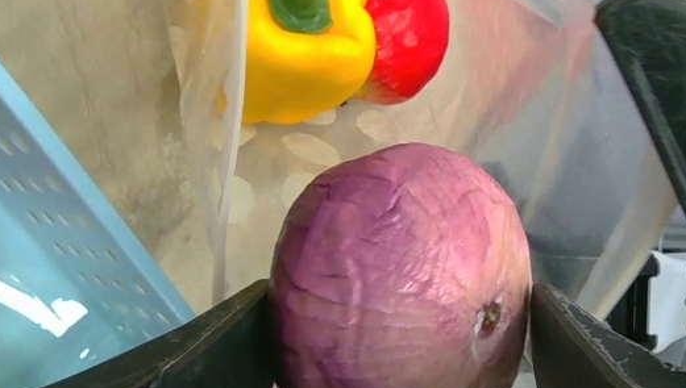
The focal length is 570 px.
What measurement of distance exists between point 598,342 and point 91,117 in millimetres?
236

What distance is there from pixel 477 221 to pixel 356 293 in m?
0.031

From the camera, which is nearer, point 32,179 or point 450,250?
point 450,250

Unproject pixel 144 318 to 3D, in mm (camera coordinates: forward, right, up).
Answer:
(228, -73, -47)

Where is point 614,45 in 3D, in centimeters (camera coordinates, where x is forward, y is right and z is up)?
(12.1, 6.1, 3.4)

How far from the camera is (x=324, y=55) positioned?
0.225 meters

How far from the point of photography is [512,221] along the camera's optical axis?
0.433ft

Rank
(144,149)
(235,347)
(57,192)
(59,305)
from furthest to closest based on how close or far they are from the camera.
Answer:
(144,149), (59,305), (57,192), (235,347)

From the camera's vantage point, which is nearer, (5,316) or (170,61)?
(5,316)

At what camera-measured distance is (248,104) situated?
0.794 ft

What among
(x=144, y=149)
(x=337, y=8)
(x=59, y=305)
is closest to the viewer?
(x=337, y=8)

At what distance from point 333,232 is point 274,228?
0.205 m

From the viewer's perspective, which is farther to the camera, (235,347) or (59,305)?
(59,305)

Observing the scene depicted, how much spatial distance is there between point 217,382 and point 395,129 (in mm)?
256

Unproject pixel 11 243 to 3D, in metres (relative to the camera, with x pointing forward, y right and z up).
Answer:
(0.246, -0.129, -0.020)

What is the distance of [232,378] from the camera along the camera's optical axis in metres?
0.113

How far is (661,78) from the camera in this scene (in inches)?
4.68

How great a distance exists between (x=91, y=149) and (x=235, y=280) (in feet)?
0.310

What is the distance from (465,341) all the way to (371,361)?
0.020 metres

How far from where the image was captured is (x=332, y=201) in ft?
0.413

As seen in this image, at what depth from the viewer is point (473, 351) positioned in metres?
0.118

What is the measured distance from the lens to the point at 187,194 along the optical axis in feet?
0.961

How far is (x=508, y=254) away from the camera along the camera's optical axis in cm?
12.6
